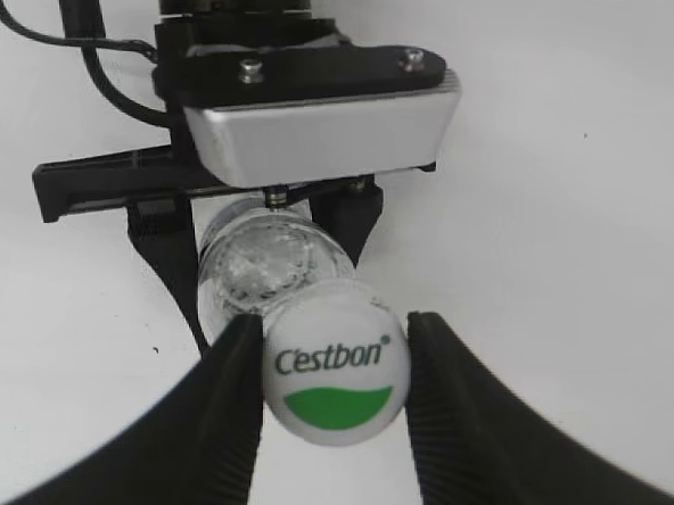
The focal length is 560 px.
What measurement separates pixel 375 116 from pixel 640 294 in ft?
0.921

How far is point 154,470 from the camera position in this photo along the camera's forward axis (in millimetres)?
68

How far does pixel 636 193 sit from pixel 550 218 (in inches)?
2.28

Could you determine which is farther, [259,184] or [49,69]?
[49,69]

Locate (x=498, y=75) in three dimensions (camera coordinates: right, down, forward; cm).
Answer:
(9.1, -10.0, 31.4)

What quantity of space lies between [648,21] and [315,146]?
282 millimetres

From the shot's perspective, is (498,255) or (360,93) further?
(498,255)

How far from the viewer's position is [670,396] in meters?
0.365

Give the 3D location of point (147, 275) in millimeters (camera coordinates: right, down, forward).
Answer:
(-100, 12, 297)

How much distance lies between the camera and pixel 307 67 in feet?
0.471

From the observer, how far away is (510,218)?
32.9cm

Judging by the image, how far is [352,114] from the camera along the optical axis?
0.141 m

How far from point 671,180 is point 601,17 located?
108mm

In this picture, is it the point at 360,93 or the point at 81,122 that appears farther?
the point at 81,122

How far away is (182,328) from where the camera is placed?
0.999 feet

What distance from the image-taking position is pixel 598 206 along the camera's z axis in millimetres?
337

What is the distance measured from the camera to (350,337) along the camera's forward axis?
108mm

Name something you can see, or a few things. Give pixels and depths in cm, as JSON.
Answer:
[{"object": "cap", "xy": [334, 373], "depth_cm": 10.9}]
